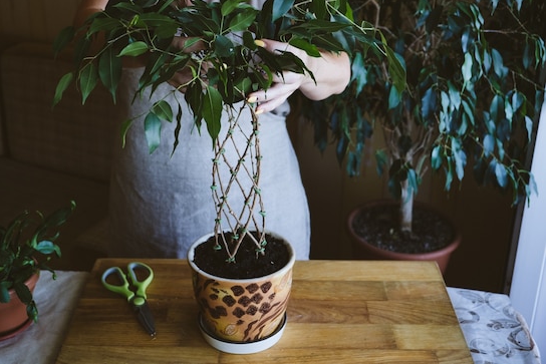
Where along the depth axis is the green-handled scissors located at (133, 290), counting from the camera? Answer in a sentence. Relative to the camera, the green-handled scissors located at (133, 290) sits at a depth of 181.6cm.
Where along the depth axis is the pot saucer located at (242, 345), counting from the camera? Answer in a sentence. Relative to the camera, the pot saucer located at (242, 345) sits at a depth of 165.2cm.
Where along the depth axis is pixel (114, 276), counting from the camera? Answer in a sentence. Relative to the camera, pixel (114, 276) sits at a depth of 187.9cm.
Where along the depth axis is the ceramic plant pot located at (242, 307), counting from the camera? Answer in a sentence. Relative to the camera, the ceramic plant pot located at (242, 307) sits at a depth of 161.1cm.
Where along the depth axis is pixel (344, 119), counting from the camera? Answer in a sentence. Relative to the camera, pixel (344, 119) sits at a depth of 236.1cm.
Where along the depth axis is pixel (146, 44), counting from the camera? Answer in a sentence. Relative to the camera, pixel (146, 44) sits at a depth of 148.0cm.
